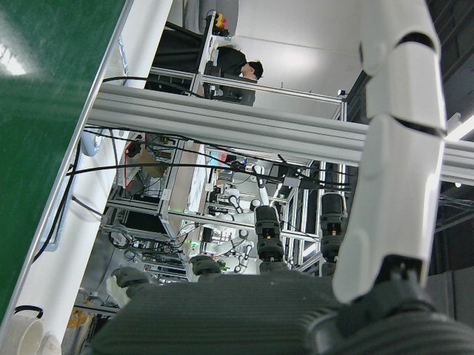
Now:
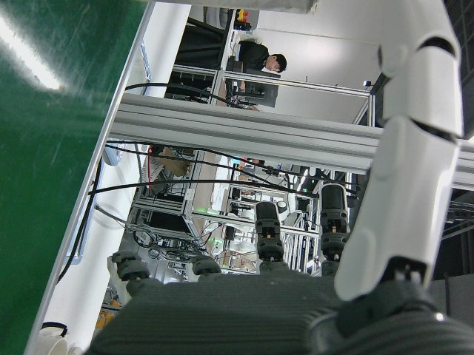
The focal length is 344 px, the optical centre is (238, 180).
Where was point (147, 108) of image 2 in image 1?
[127, 97]
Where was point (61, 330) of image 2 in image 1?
[36, 312]
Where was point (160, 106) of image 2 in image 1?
[140, 96]
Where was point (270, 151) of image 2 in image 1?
[236, 136]
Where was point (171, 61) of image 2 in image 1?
[149, 61]
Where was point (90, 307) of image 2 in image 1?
[65, 296]
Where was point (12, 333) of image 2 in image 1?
[8, 264]
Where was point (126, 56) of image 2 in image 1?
[108, 44]
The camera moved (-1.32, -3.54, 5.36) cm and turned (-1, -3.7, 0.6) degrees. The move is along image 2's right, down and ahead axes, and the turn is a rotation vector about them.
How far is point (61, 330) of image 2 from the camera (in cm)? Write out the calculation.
In image 1: (36, 312)
Lens distortion: small
Corrected for the turn = (36, 312) rotated by (1, 3.7, -0.6) degrees = (67, 303)
Parallax in y = 303 - 330 = -27 px
Pixels from centre = 303 - 180 = 123 px
Depth = (focal length * move down - pixels from centre * move ahead) / parallax = (344 * (-3.54) - 123 * 5.36) / (-27) = (-1217.76 - 659.28) / (-27) = -1877.04 / (-27) = 69.5 cm
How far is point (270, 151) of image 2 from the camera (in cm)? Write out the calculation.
In image 1: (236, 136)
Lens distortion: small
Corrected for the turn = (236, 136) rotated by (1, 3.7, -0.6) degrees = (258, 130)
Parallax in y = 130 - 151 = -21 px
Pixels from centre = 130 - 180 = -50 px
Depth = (focal length * move down - pixels from centre * move ahead) / parallax = (344 * (-3.54) - (-50) * 5.36) / (-21) = (-1217.76 - (-268)) / (-21) = -949.76 / (-21) = 45.2 cm
